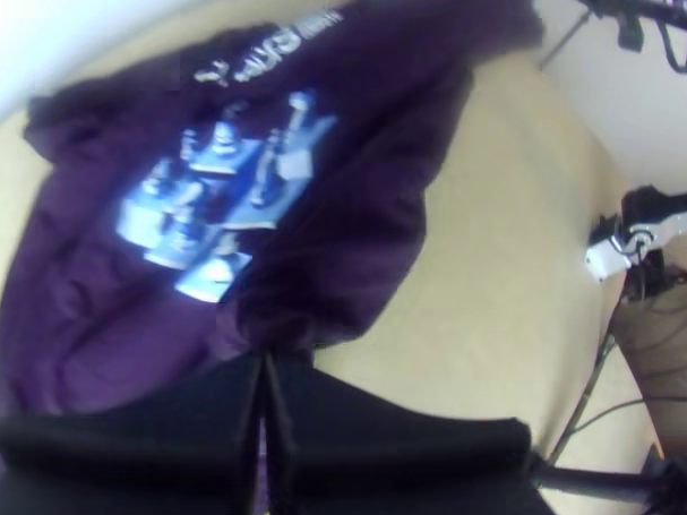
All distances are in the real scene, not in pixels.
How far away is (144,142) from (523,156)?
0.506m

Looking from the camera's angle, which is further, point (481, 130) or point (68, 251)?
point (481, 130)

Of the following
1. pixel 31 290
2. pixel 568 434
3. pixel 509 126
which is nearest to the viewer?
pixel 31 290

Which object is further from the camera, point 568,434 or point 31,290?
point 568,434

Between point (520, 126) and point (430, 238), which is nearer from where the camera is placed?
point (430, 238)

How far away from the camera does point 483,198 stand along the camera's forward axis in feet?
1.555

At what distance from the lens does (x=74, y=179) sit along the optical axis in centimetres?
29.3

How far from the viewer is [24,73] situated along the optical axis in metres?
0.363

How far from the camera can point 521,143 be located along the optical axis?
541mm

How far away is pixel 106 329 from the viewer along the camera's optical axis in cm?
27.5

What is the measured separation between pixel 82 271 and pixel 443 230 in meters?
0.375

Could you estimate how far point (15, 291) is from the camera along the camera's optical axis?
27.1cm

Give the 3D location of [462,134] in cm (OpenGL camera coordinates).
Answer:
(16.8, 16.5, -50.1)

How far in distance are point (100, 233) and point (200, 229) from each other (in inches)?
3.75

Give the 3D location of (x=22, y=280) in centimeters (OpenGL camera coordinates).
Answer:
(-29.8, -2.2, -27.5)

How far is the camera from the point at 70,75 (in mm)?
370

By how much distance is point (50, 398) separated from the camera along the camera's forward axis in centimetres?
24.3

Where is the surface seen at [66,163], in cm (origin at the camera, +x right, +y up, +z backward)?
(-25.5, 9.1, -29.0)

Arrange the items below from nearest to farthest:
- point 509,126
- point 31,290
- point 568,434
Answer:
1. point 31,290
2. point 568,434
3. point 509,126

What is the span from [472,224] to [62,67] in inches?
24.15

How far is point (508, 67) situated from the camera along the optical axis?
61.4cm

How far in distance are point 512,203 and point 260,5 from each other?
1.493 feet

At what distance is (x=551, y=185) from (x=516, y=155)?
0.245ft
